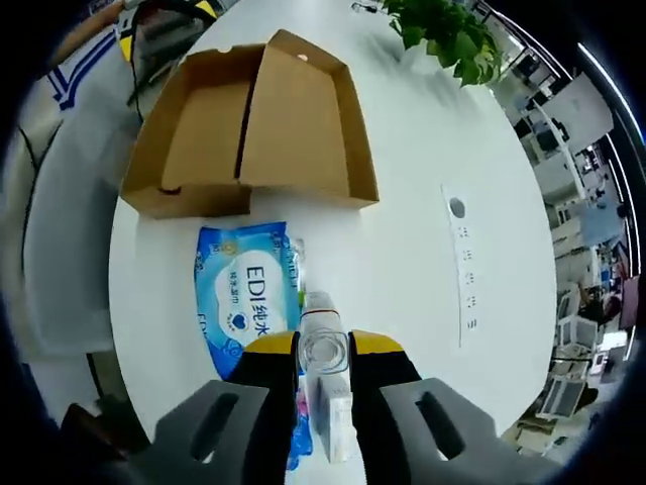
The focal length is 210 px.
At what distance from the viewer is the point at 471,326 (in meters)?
0.288

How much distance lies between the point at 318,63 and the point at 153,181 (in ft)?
1.129

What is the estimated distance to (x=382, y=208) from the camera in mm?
300

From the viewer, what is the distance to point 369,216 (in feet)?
0.962

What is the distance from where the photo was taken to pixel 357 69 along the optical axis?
38.2cm

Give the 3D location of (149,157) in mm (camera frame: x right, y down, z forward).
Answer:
(-238, -112, 202)

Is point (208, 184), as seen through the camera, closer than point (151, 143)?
Yes

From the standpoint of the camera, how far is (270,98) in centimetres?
22.0

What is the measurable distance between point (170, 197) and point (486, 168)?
60.7cm

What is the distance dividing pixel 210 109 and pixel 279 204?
231 millimetres

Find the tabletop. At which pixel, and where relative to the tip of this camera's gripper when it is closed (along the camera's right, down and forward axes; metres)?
(424, 182), offset (0.161, -0.153, 0.201)

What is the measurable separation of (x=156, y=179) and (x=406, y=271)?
0.389 meters

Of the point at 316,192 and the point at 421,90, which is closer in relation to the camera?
the point at 316,192

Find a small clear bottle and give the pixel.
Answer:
(325,349)

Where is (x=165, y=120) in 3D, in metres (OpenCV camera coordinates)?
(-0.246, -0.183, 0.221)

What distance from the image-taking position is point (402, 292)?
277 millimetres

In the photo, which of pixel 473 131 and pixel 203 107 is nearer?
pixel 203 107

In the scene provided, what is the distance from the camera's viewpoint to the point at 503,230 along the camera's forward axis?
0.353m

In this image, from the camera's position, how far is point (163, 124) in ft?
0.715
